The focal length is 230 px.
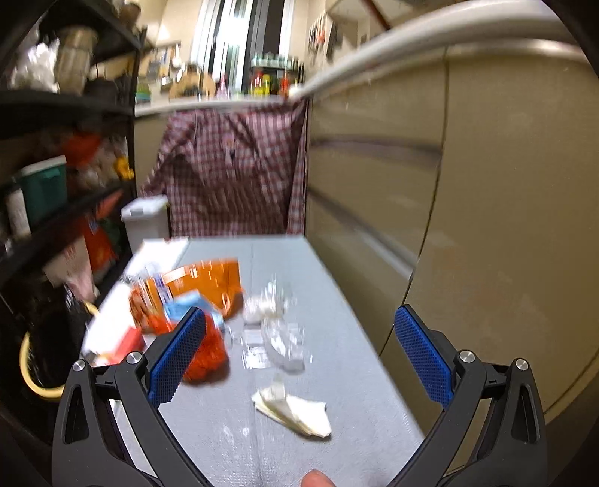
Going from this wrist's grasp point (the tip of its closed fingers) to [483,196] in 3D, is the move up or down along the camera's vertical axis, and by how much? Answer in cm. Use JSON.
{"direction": "up", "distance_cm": 9.4}

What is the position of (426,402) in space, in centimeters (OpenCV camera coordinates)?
(20.9, 25.7, 27.1)

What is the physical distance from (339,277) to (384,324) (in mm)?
220

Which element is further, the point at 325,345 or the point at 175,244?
the point at 175,244

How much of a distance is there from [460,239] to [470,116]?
15.9cm

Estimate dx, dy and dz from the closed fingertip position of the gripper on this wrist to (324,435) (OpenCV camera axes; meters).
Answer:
(0.026, 0.171, 0.058)

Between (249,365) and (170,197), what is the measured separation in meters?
1.01

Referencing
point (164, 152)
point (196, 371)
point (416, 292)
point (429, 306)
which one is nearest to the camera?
point (196, 371)

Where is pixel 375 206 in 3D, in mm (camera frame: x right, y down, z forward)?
(149, -77, 430)

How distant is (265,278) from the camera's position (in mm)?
514

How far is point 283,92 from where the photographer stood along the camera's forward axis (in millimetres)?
1333

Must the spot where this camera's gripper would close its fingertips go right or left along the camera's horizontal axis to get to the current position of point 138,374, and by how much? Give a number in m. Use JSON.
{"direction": "left", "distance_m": 0.058}

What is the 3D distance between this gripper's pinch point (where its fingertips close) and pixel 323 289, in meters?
0.37

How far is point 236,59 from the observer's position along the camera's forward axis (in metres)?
1.31

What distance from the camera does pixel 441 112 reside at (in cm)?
23.5

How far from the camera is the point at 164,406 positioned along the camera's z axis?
0.683ft

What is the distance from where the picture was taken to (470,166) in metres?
0.21

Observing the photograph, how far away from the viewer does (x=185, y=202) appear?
3.506 feet

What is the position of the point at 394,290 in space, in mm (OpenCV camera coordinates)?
(171, 80, 383)

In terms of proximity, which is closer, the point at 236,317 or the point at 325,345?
the point at 325,345

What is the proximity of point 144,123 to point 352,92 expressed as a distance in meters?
1.02

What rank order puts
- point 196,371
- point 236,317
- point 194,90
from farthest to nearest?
point 194,90
point 236,317
point 196,371

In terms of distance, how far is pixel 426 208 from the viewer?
11.69 inches

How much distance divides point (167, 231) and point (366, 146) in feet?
3.30

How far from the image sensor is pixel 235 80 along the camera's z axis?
4.562ft

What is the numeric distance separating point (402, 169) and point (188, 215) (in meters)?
1.06

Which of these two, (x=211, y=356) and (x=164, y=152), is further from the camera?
(x=164, y=152)
